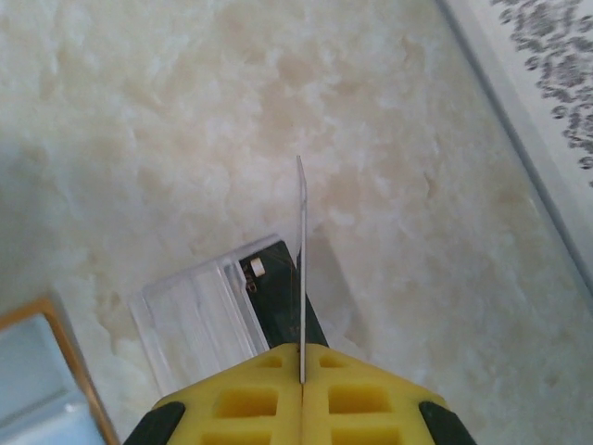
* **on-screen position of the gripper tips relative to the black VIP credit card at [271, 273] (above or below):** below
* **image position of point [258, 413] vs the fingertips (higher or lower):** lower
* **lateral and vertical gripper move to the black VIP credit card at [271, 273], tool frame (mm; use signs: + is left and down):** +18, +70
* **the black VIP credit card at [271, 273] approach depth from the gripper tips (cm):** 15
